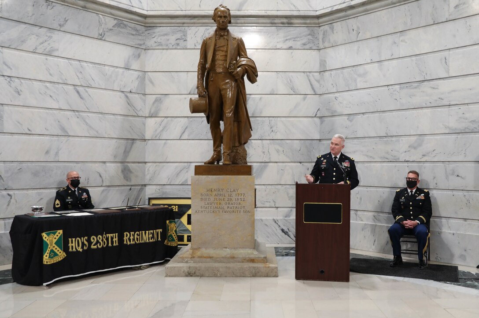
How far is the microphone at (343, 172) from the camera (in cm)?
614.8
